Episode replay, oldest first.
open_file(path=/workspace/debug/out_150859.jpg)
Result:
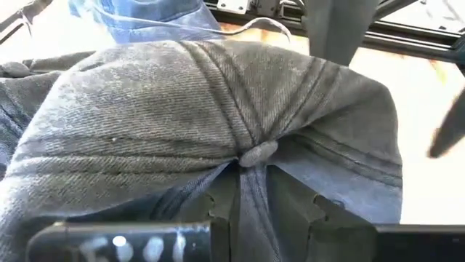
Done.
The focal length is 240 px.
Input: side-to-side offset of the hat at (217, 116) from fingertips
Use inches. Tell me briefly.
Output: I'd say 0.7 in left.
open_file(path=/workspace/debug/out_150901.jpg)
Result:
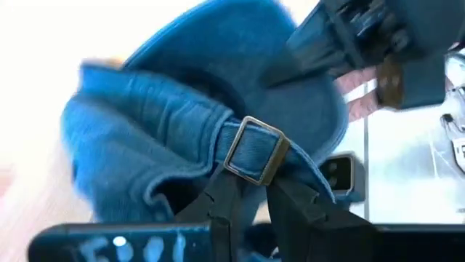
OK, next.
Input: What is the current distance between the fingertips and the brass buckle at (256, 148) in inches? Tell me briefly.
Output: Roughly 0.6 in.
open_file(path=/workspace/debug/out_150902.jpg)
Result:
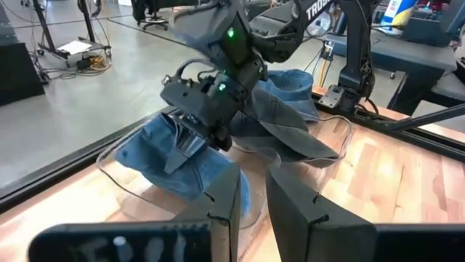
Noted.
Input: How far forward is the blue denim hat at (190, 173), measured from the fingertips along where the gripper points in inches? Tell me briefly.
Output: 7.6 in from the fingertips.
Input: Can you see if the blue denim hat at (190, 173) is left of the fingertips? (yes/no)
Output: yes
